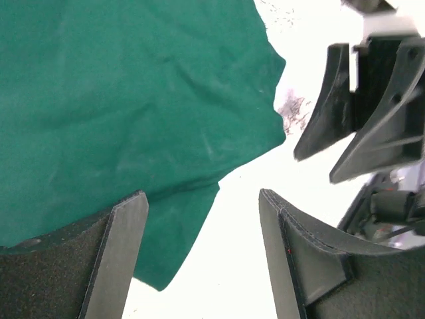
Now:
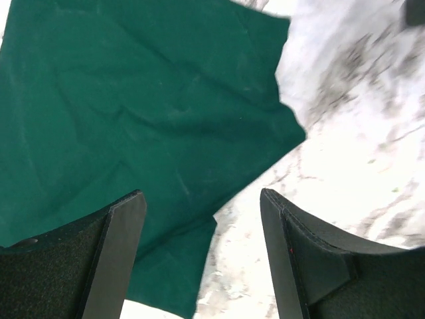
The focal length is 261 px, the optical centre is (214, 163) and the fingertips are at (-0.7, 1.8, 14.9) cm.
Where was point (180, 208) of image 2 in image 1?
[202, 163]
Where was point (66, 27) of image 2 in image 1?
out of view
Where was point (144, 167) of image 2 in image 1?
[174, 118]
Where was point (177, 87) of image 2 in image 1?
[221, 64]
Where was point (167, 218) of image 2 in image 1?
[187, 170]
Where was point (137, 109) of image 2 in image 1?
[184, 65]
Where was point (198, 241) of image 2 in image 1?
[205, 199]
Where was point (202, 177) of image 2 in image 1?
[222, 143]
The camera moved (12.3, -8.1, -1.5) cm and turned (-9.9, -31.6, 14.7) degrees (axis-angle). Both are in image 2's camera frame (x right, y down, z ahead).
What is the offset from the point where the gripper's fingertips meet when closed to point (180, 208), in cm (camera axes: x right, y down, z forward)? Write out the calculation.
Match in image 1: (202, 163)
Lens distortion: small
Corrected for the turn = (202, 163) rotated by (9.9, 31.6, -14.7) degrees = (352, 96)
Parallax in x = 352 - 180 = 172 px
Pixels from centre = 352 - 214 = 138 px
Depth = (focal length × move right - pixels from centre × move ahead) / parallax = (261 × 12.3 - 138 × (-1.5)) / 172 = (3210.3 - (-207)) / 172 = 3417.3 / 172 = 19.9 cm
Right of the camera = (x - centre x) × depth / focal length = (180 - 214) × 19.9 / 261 = -2.6 cm
Down from the camera = (y - centre y) × depth / focal length = (208 - 163) × 19.9 / 261 = 3.4 cm
Offset = (right, down, depth) - fingertips = (-2.6, 3.4, 19.9) - (-0.7, 1.8, 14.9) = (-1.9, 1.6, 5.0) cm
Between the fingers? no
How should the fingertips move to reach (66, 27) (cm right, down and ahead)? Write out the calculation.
Match in image 1: out of view, so can't triangulate
Depth ≈ 19.3 cm
Right of the camera ≈ -11.1 cm
Down from the camera ≈ -10.1 cm
Offset = (right, down, depth) - fingertips = (-11.1, -10.1, 19.3) - (-0.7, 1.8, 14.9) = (-10.4, -11.9, 4.4) cm
Between the fingers? no
